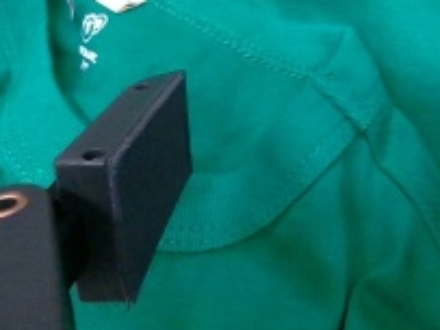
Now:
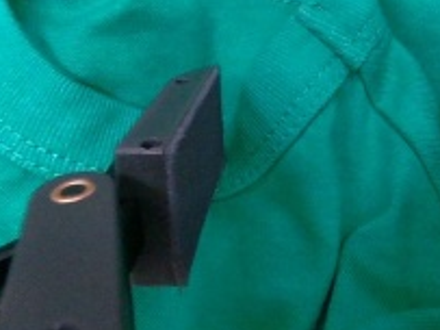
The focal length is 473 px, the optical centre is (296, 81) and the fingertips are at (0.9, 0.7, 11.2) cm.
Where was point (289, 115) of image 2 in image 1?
[302, 167]
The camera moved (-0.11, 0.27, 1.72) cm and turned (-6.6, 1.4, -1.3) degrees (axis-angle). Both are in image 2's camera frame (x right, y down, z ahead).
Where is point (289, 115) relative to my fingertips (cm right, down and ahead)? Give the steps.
In image 1: (302, 167)
Lens distortion: small
With the camera's turn undone = (302, 167) rotated by (6.6, -1.4, 1.3) degrees = (289, 112)
Shift in y = 112 - 115 = -3 px, too small to triangulate
Depth: about 8.7 cm
Right of the camera = (x - centre x) * depth / focal length = (289 - 296) * 8.7 / 473 = -0.1 cm
Down from the camera = (y - centre y) * depth / focal length = (115 - 81) * 8.7 / 473 = 0.6 cm
From the fingertips = (right, down, depth) - fingertips = (-0.1, 0.6, 8.7) - (0.9, 0.7, 11.2) = (-1.0, -0.1, -2.5) cm
Would closing now pinch that exact spot? yes
